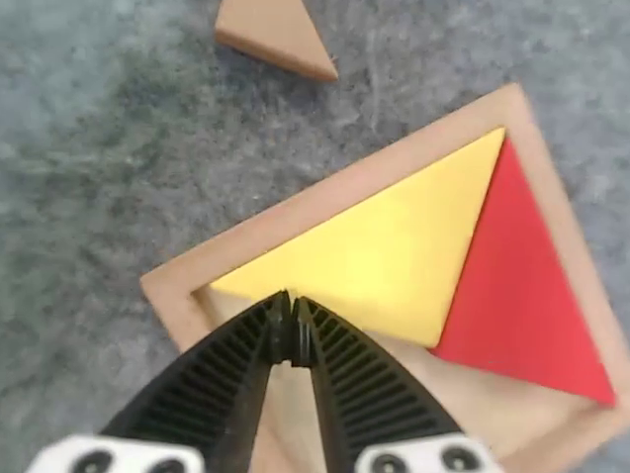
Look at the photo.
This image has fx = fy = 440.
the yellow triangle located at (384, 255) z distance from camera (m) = 0.133
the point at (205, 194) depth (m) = 0.128
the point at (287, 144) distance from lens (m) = 0.131
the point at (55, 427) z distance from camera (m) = 0.127
